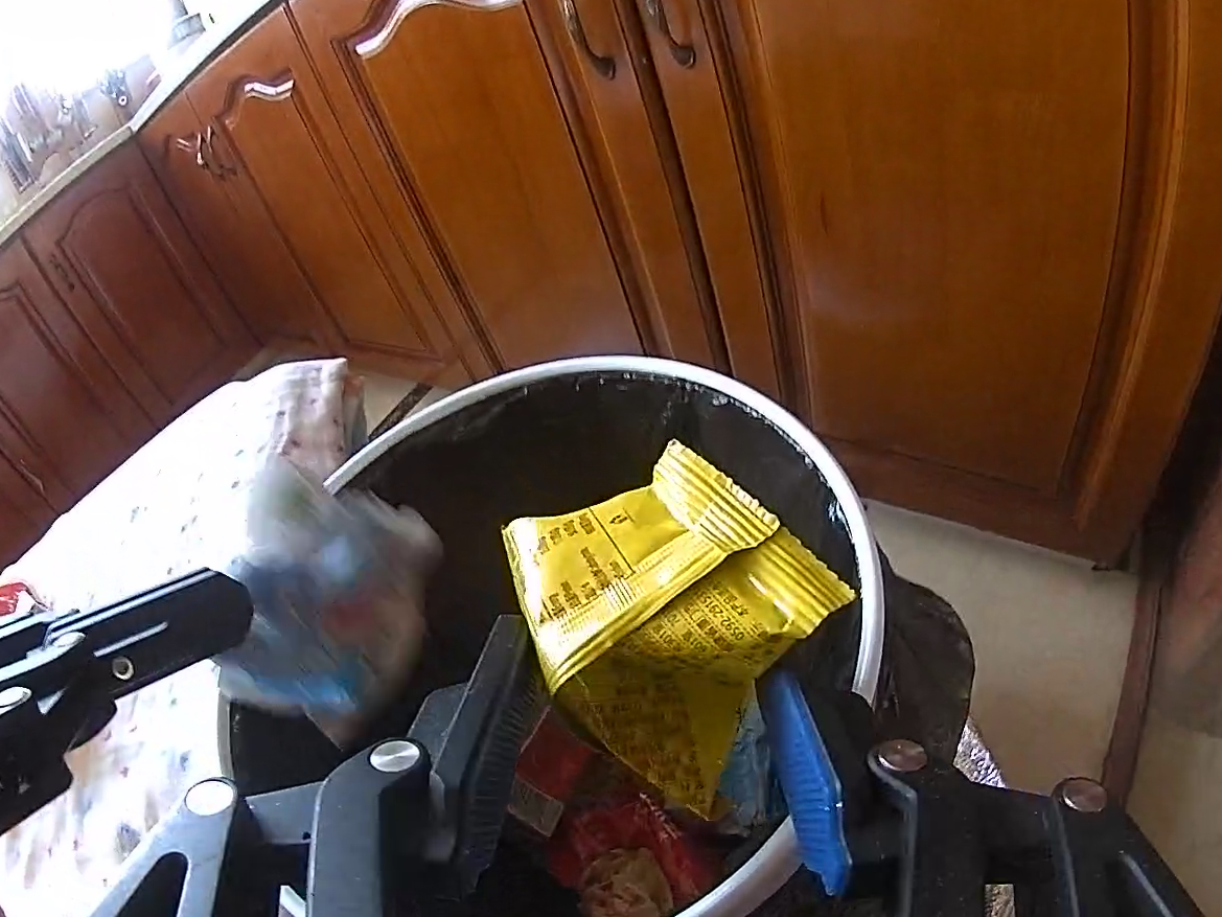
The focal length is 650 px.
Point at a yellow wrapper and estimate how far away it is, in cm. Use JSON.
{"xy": [654, 611], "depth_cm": 10.3}
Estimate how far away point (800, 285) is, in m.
0.520
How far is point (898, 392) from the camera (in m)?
0.545
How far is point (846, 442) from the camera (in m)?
0.632
